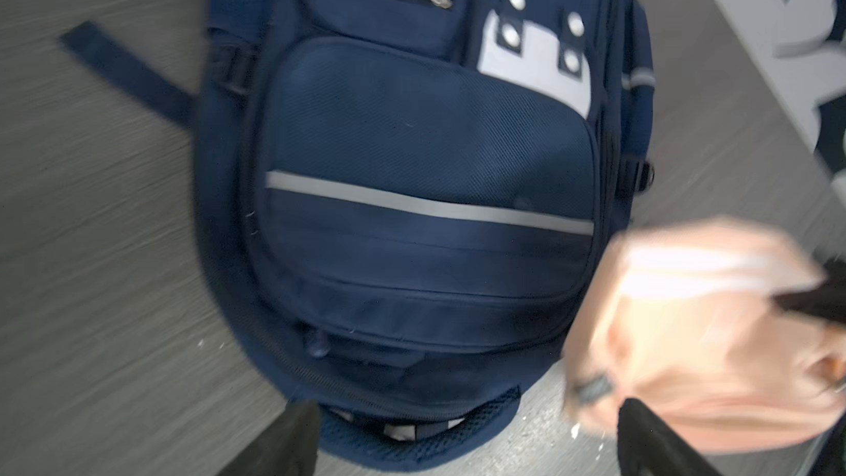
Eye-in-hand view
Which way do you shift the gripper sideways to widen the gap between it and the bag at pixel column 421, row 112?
Right
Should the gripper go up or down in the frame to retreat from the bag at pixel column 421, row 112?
Down
